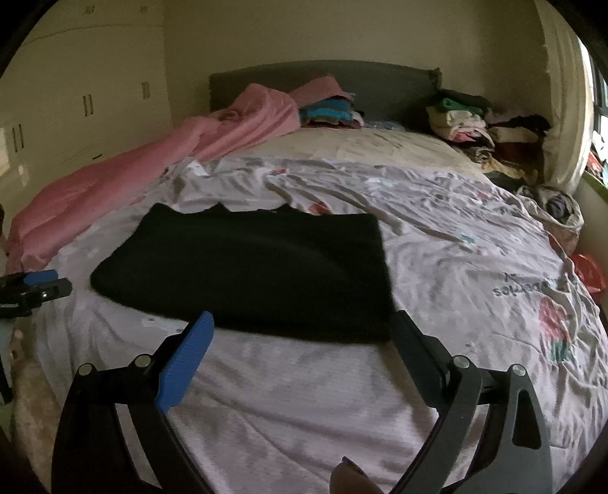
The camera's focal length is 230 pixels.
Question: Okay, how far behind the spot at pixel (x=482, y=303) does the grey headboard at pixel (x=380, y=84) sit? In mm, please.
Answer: 1277 millimetres.

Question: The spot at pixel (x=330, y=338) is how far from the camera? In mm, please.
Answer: 214 millimetres.

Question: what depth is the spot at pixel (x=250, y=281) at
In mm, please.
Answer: 269 millimetres.

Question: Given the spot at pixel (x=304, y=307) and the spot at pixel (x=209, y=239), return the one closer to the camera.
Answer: The spot at pixel (x=304, y=307).

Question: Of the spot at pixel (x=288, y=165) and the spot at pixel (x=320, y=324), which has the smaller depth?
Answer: The spot at pixel (x=320, y=324).

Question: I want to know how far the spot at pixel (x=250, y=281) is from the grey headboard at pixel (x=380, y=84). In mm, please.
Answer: 2004 millimetres.

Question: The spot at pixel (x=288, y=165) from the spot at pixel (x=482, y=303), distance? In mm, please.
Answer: 620 millimetres.

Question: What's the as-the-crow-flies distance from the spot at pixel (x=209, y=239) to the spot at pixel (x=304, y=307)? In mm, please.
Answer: 190 millimetres.

